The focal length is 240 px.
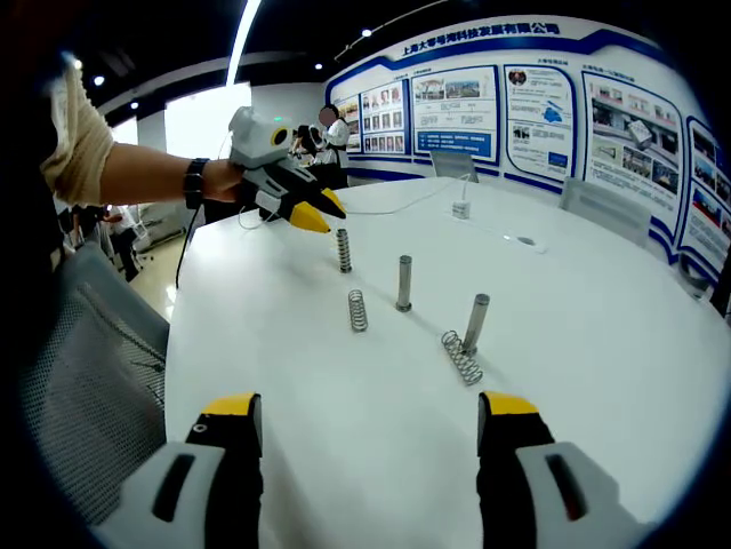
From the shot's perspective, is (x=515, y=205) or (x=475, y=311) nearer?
(x=475, y=311)

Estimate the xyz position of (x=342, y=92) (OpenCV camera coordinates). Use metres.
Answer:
(-0.504, -3.385, 3.279)

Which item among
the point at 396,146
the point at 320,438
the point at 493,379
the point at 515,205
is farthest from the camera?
the point at 396,146

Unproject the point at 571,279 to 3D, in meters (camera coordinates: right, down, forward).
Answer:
(0.314, -0.005, 0.279)

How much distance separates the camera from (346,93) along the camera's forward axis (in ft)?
10.490

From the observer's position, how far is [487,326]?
217 millimetres

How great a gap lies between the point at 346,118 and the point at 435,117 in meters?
2.024

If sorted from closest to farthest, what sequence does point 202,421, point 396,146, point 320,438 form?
point 202,421, point 320,438, point 396,146

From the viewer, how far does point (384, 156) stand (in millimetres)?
3134

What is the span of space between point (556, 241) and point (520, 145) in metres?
1.833

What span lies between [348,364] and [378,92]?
12.137ft

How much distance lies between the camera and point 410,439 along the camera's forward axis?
13.1 cm

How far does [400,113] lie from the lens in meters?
2.537

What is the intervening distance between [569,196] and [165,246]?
4.863 metres

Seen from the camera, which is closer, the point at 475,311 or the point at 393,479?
the point at 393,479

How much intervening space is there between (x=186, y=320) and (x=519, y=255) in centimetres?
50.5

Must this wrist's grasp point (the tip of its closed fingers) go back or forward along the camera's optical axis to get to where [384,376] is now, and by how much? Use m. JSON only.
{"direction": "forward", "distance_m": 0.052}

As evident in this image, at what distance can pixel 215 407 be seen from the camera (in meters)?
0.109

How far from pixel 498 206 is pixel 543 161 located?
155.3 cm

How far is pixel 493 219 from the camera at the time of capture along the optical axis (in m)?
0.521

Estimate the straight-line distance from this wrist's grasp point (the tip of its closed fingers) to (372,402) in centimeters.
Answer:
4.1

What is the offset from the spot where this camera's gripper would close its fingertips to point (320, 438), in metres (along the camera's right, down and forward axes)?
(-0.037, 0.041, 0.008)

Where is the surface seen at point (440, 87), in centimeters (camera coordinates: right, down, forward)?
(75.7, -211.3, 189.3)

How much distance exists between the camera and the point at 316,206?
29.7cm

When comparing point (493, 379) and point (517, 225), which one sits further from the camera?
point (517, 225)

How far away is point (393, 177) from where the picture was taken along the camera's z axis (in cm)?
317.7

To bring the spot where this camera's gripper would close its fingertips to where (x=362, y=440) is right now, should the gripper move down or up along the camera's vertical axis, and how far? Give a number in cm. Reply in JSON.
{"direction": "down", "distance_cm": 4.1}
